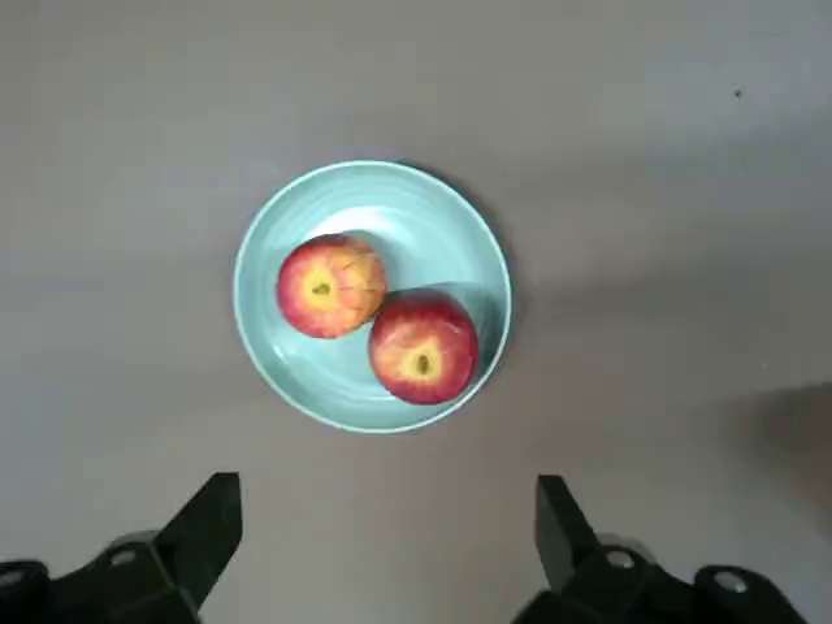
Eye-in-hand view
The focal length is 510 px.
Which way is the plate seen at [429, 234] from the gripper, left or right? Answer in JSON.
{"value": "right"}
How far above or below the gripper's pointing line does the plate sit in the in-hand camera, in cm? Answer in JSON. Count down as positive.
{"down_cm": -8.4}
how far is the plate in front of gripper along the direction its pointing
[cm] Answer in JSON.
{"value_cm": 21.5}
